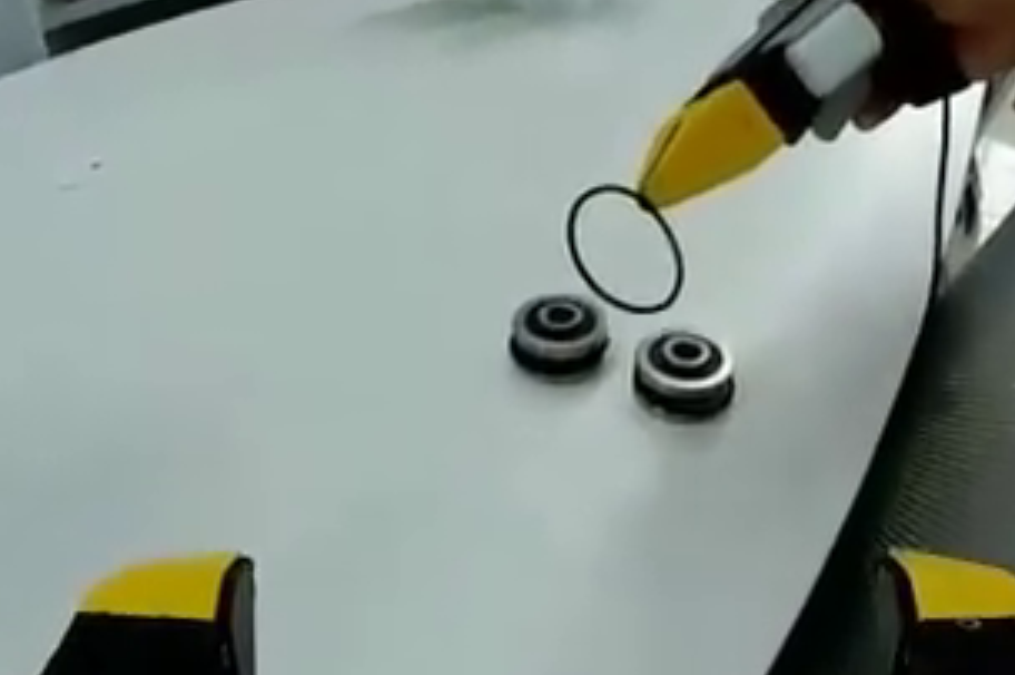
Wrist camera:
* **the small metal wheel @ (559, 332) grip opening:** 4.2 cm
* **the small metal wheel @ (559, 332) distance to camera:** 30.2 cm
